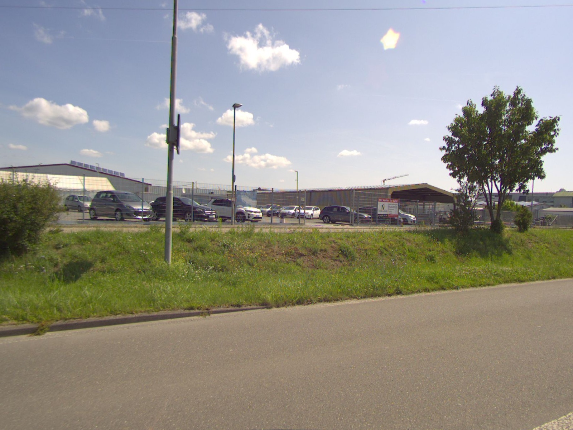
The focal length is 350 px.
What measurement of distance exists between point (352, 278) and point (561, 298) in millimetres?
3939

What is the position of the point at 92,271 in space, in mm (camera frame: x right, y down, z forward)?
(-3466, 967, 6285)

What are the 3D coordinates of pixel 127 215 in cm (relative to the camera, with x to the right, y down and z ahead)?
(-796, 4, 1766)

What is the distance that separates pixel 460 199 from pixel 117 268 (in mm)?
13656

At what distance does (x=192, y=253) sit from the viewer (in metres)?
8.12

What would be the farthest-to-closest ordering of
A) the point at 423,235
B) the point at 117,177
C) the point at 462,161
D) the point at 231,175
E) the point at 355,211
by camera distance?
the point at 117,177, the point at 355,211, the point at 231,175, the point at 462,161, the point at 423,235

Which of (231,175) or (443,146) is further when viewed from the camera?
(231,175)

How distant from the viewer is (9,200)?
20.3 ft

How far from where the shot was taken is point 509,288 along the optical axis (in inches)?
302

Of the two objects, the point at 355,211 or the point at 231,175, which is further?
the point at 355,211

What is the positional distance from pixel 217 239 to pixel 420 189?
4846 cm

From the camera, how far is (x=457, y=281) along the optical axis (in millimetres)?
7892

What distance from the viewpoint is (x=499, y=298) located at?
6.60 metres

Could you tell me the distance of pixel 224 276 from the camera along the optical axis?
23.1 ft

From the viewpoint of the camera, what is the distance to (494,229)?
1618 cm

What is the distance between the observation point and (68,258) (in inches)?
260

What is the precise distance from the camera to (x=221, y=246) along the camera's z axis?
28.7 ft

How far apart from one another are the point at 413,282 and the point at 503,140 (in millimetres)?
11740

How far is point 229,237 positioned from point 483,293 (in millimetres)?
5931

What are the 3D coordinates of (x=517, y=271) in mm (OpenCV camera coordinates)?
(6061, 1418, 9243)

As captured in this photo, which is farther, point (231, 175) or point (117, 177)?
point (117, 177)

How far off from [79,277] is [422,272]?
7.06 meters

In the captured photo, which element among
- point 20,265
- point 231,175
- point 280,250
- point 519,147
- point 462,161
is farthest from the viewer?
point 231,175
